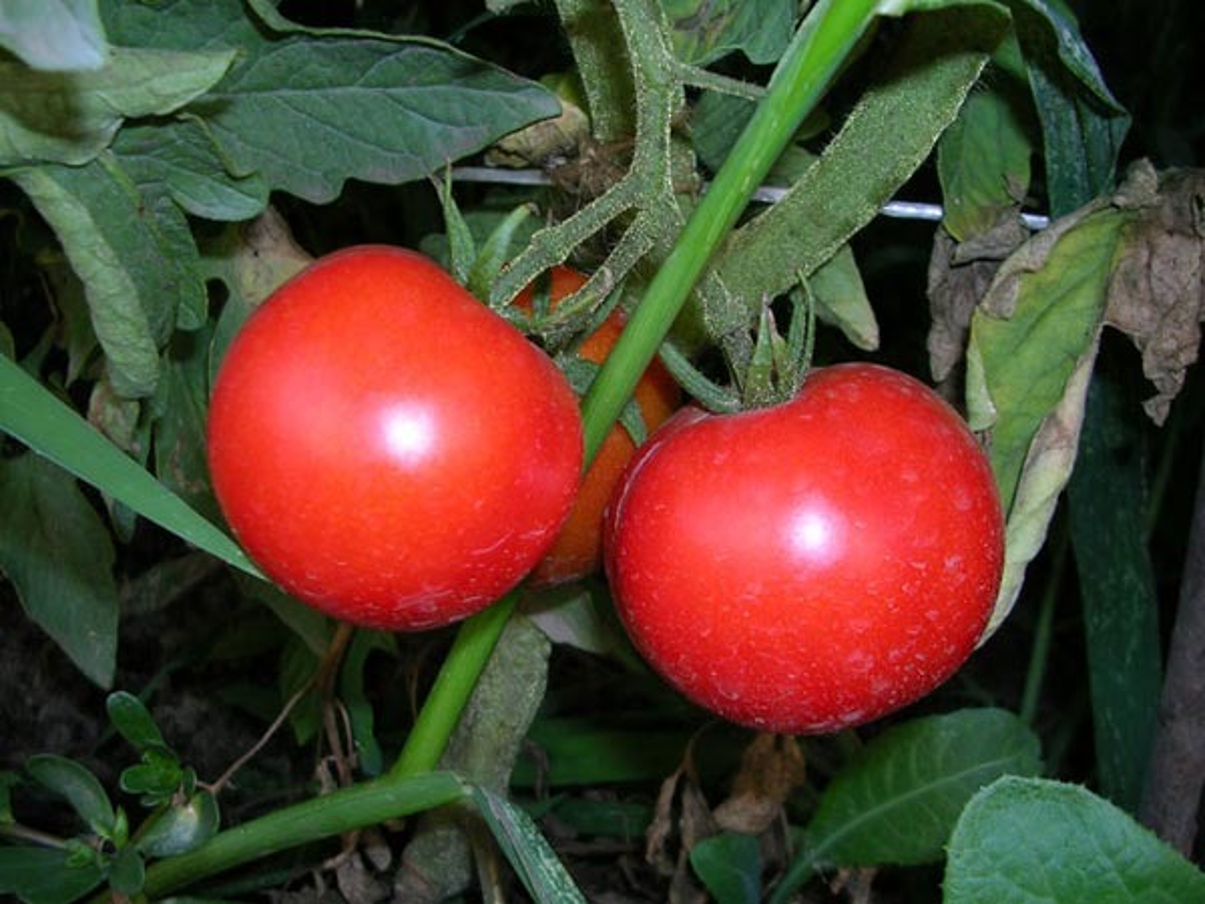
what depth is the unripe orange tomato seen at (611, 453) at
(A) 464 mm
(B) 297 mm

A

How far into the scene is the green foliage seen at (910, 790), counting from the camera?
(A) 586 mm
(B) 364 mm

A

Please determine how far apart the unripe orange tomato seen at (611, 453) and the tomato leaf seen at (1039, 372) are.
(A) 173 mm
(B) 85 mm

B

